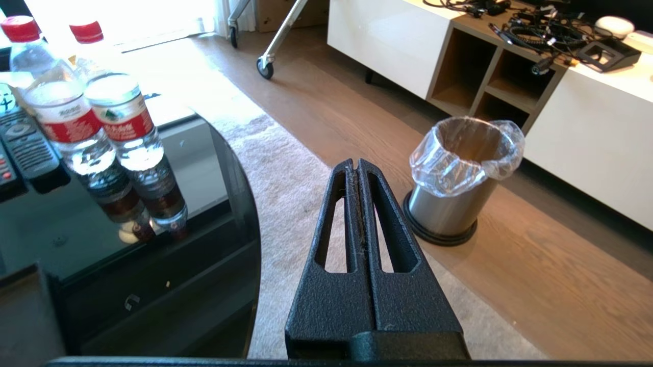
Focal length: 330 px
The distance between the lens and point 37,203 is 0.46 m.
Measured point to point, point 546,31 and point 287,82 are 1.02 m apart.
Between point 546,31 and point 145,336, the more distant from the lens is point 546,31.
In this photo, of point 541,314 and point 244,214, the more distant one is point 541,314.
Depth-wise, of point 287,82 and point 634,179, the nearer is point 634,179.
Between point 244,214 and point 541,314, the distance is 0.82 m.
